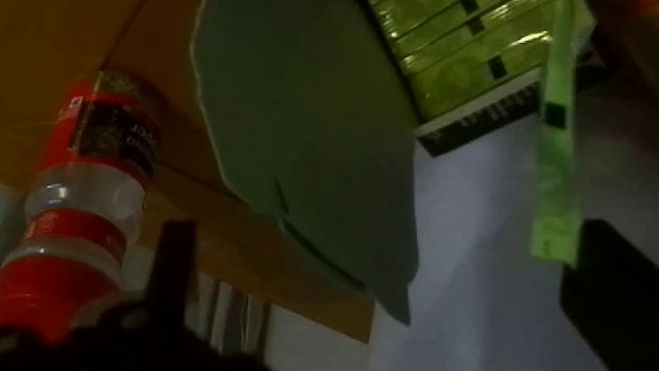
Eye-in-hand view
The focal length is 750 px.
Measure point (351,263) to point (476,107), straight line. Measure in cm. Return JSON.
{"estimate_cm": 9}
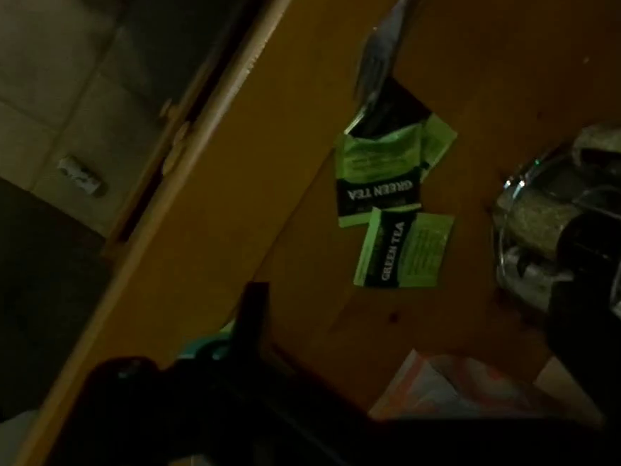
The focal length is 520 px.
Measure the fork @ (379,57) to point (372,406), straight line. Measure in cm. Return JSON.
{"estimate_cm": 30}
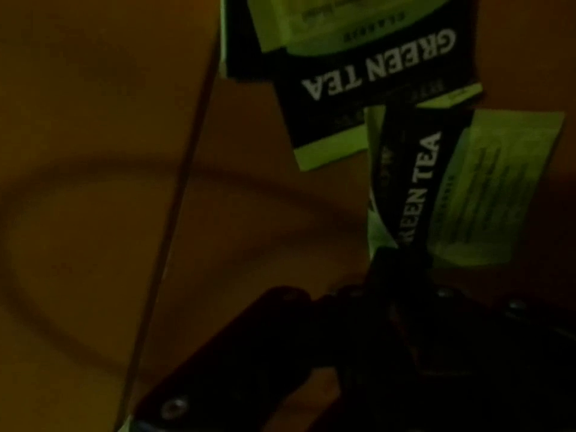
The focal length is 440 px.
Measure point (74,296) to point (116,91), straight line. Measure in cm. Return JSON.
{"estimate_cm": 7}
